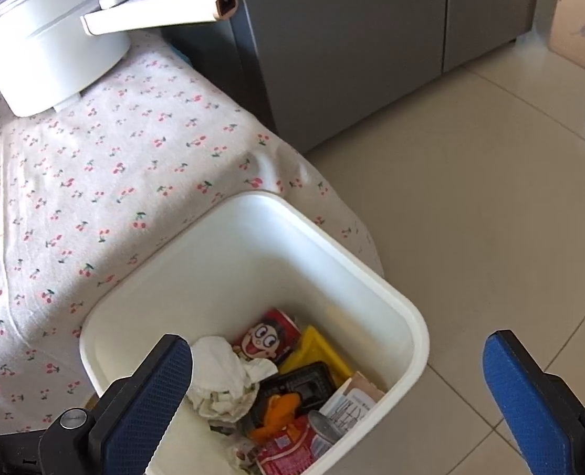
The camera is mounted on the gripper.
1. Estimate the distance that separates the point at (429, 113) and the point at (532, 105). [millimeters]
My estimate is 255 millimeters.
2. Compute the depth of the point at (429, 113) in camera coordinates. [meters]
Close to 0.747 meters.
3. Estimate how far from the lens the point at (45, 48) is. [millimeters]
Depth: 377 millimeters.
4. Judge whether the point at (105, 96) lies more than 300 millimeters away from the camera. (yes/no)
Yes.
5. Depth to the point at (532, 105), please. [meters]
The point at (532, 105) sits about 0.723 meters away.
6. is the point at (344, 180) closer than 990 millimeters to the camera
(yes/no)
Yes.
